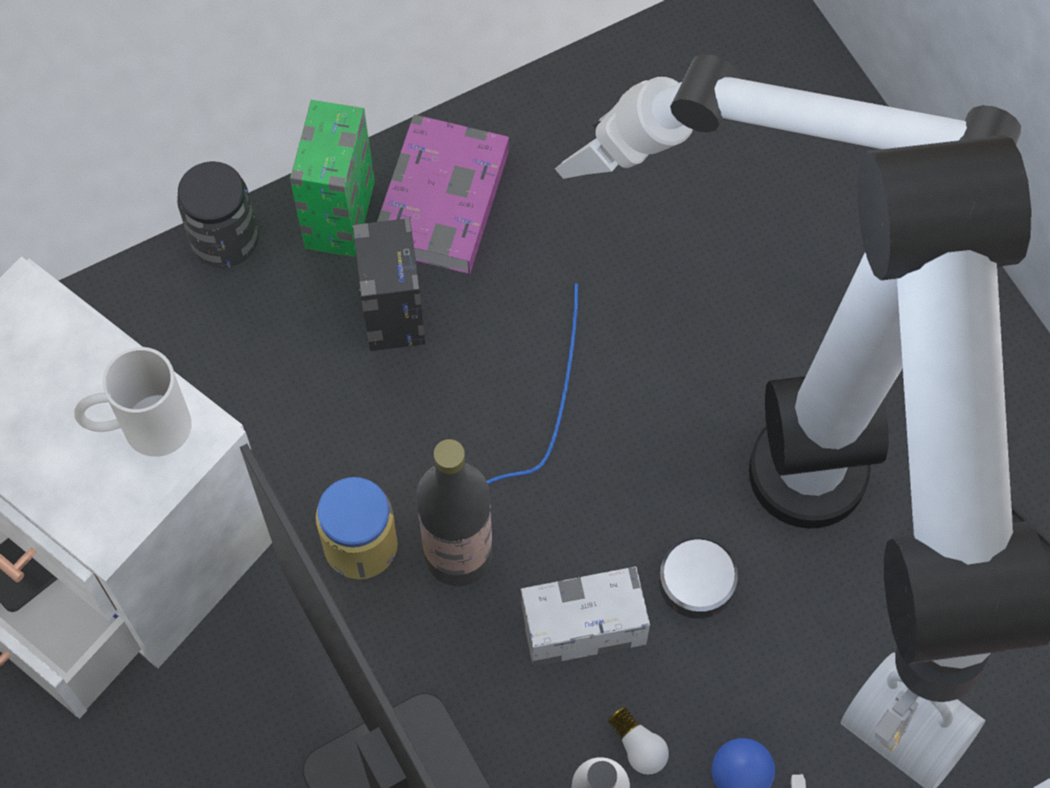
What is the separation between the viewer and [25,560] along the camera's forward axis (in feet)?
6.72

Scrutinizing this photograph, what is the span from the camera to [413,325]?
2338mm

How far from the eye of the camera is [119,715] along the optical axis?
87.17 inches

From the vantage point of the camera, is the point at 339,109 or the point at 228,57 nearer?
the point at 339,109

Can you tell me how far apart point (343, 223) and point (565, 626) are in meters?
0.54

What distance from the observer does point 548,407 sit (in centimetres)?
235.8

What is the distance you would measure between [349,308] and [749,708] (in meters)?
0.66

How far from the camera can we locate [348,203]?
2.32m

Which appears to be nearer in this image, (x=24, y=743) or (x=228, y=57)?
(x=24, y=743)

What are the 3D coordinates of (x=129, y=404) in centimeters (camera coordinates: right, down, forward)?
(-38.9, 1.0, 201.4)

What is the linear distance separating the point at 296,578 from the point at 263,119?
62.98 inches

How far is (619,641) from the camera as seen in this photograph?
2.21 meters

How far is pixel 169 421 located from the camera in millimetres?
1952

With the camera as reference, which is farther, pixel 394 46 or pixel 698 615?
pixel 394 46

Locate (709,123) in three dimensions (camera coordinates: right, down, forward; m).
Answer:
(0.190, -0.279, 2.108)

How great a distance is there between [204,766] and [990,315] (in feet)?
3.39

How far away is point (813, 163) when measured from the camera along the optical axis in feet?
8.16
